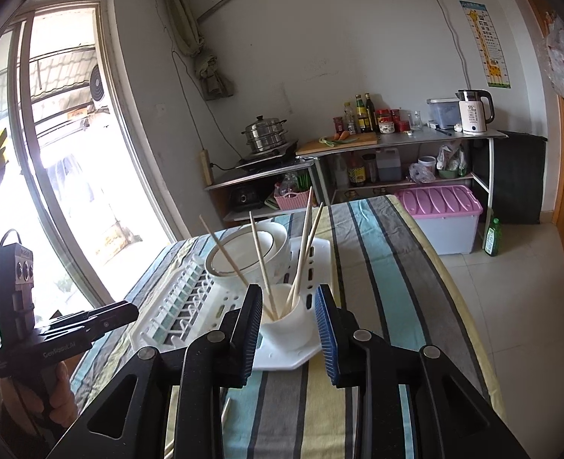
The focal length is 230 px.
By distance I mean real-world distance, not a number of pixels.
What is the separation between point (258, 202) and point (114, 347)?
126.6cm

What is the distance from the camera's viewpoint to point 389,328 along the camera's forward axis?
257 millimetres

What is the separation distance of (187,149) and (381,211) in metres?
1.25

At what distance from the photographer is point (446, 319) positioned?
0.747 feet

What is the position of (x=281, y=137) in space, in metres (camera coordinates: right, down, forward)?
(-0.004, -0.569, 1.366)

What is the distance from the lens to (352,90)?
1282 mm

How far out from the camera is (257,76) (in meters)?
1.41

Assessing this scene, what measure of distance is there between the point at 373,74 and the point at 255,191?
3.707 feet

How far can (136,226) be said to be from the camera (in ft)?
9.58

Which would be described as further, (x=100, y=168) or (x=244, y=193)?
(x=100, y=168)

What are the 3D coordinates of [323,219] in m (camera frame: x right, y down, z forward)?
(0.101, -0.025, 0.558)

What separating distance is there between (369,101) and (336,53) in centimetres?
40.1

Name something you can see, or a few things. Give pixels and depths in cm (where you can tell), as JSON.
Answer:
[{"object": "pink-lidded box", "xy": [439, 206], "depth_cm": 108.4}, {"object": "white drying rack", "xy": [175, 312], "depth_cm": 39.9}, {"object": "white cup", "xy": [287, 322], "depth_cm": 24.4}, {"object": "tiled floor", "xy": [515, 301]}, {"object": "striped tablecloth", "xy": [383, 282], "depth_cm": 32.9}]

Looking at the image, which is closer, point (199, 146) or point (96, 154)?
point (199, 146)

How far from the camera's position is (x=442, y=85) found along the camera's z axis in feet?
3.35

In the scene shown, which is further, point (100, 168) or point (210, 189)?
point (100, 168)

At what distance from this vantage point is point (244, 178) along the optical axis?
1.33 m

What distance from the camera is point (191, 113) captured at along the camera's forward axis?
133.4 centimetres
